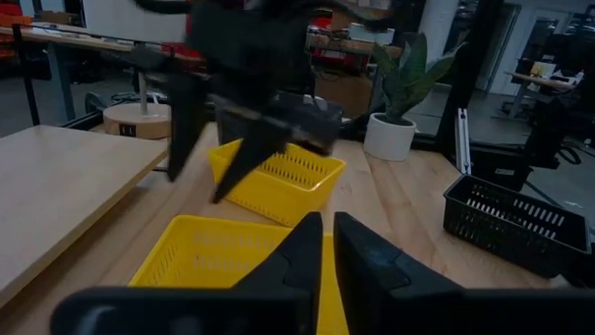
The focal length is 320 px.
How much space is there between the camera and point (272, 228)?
0.285 metres

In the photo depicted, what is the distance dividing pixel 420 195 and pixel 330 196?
164 mm

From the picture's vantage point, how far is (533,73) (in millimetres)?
3281

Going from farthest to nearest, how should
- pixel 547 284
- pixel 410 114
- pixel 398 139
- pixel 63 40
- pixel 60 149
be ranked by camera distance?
pixel 63 40
pixel 410 114
pixel 398 139
pixel 60 149
pixel 547 284

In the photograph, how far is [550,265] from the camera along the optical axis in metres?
0.356

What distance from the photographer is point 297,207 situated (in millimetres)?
374

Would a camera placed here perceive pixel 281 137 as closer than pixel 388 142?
Yes

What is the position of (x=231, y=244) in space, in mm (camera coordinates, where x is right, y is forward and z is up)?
(-60, 291, -70)

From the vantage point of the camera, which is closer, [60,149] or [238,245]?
[238,245]

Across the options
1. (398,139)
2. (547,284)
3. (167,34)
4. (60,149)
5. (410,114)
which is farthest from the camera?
(410,114)

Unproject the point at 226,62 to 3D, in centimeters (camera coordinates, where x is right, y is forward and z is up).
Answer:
(-4.8, 21.6, 7.1)

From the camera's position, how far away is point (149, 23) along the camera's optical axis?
520 mm

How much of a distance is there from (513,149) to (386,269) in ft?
2.684

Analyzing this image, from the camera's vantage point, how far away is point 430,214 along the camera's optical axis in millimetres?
476

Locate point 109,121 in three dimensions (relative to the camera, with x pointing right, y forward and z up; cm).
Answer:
(-34.2, 58.4, 8.4)

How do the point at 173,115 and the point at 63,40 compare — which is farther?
the point at 63,40

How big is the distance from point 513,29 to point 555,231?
4105mm

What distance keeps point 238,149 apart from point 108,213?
22.2 cm

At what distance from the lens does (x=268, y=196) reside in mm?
393

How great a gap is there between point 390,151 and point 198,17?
0.511m

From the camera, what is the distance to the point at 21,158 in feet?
1.256

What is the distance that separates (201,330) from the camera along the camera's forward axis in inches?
1.36

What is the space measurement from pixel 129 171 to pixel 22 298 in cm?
16.7
